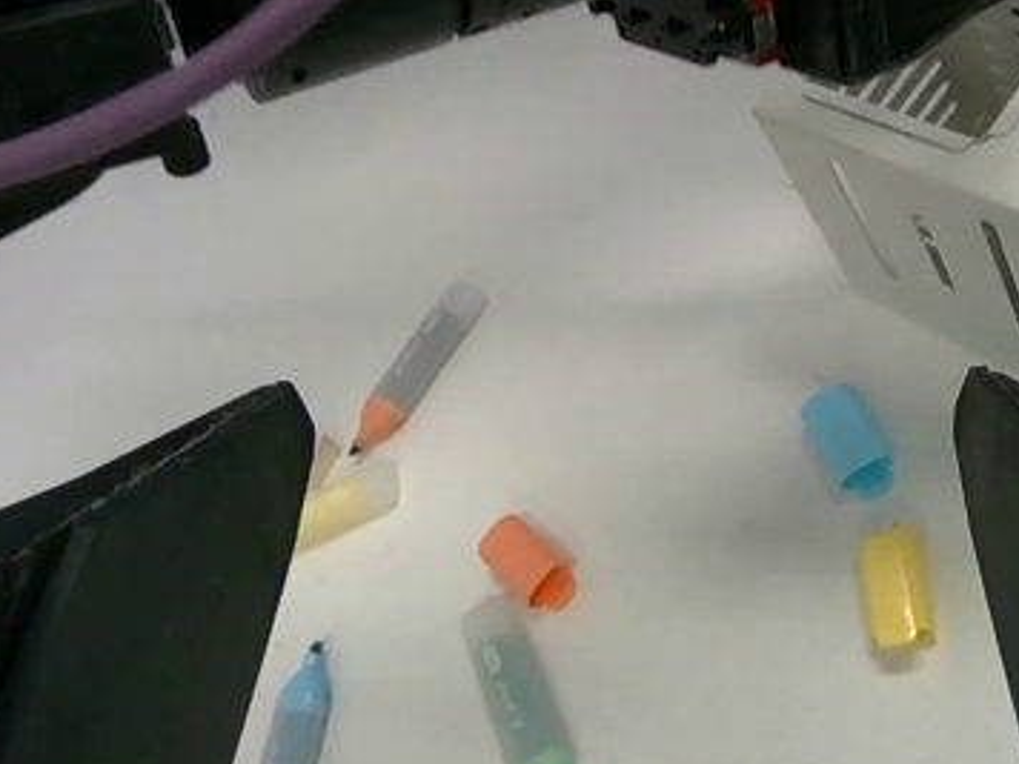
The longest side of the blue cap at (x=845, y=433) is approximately 45 mm.
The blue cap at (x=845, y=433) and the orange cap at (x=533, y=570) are 140 mm apart.
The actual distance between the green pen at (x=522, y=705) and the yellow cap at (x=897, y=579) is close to 156 mm.
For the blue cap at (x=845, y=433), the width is 27 mm.
